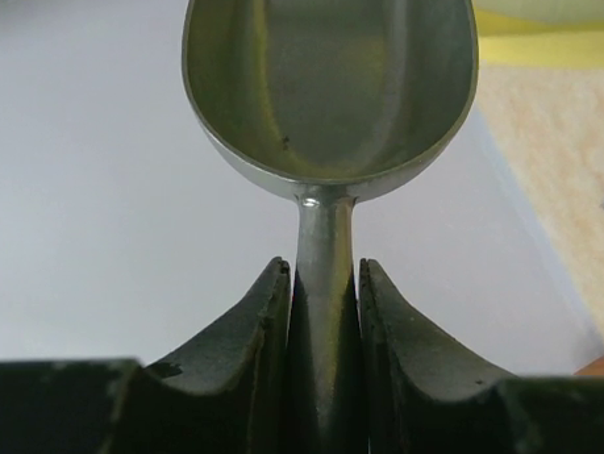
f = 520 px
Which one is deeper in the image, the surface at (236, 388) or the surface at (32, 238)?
The surface at (32, 238).
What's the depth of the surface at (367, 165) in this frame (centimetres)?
About 16.3 cm.
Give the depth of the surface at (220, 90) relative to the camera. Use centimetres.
About 15.8 cm.
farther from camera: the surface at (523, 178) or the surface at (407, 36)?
The surface at (523, 178).
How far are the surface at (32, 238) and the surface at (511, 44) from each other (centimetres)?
About 56.7 cm.
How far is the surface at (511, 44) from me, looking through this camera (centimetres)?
About 21.3 cm.
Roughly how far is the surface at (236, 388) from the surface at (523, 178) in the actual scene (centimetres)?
About 57.2 cm.
